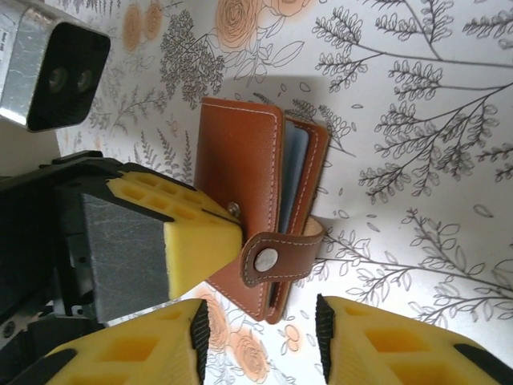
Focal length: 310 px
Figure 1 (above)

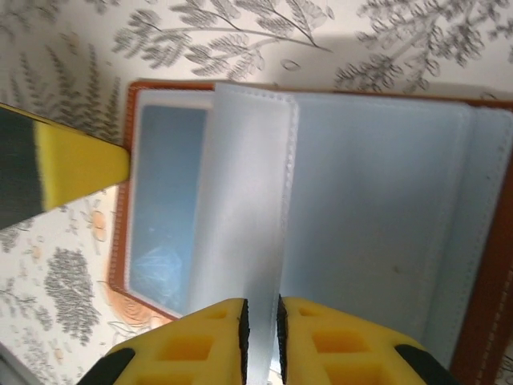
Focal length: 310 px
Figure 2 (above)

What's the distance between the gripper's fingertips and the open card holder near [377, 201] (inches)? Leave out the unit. 2
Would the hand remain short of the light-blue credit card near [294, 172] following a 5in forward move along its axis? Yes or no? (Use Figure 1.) no
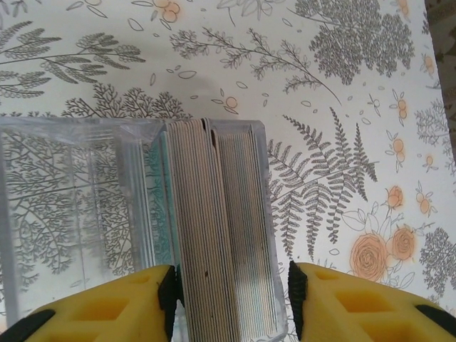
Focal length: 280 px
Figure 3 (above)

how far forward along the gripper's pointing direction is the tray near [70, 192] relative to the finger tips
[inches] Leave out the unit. 2
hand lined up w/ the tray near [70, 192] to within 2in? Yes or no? no
